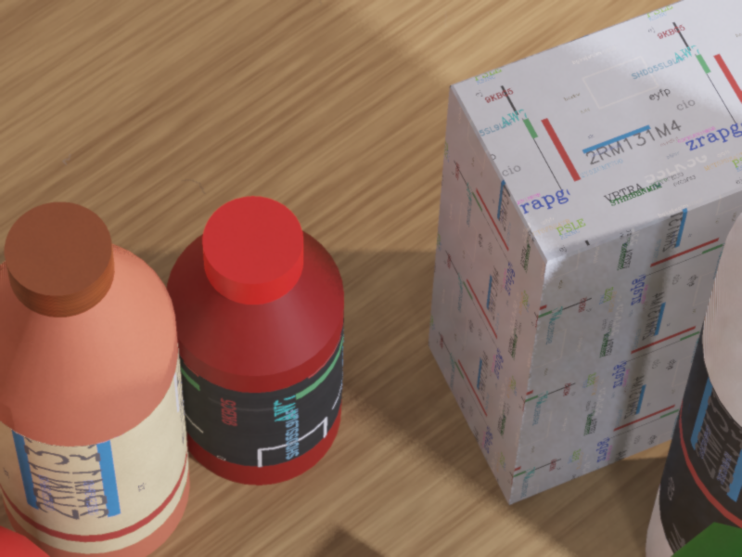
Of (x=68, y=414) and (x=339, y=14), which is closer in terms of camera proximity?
(x=68, y=414)

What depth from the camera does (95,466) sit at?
83.8 cm

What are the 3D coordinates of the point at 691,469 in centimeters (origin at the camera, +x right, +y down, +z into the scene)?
(9.4, 5.6, 82.3)

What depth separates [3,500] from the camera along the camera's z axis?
919 mm

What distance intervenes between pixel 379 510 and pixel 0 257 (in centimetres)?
16.0

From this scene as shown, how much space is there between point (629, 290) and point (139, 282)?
14.2 cm

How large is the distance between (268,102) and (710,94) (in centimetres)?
23.3

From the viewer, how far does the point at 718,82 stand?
806mm

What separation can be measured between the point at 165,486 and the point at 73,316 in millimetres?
107

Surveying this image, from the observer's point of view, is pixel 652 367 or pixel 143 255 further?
pixel 143 255

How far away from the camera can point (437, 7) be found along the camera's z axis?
101.5 cm

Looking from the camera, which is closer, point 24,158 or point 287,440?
point 287,440

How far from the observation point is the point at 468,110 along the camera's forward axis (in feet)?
2.62

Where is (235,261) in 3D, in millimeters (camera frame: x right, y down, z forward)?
(-40, -5, 831)

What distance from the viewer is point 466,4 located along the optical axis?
1016 millimetres

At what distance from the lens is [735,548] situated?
1.212ft

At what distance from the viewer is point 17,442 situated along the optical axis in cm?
83.3
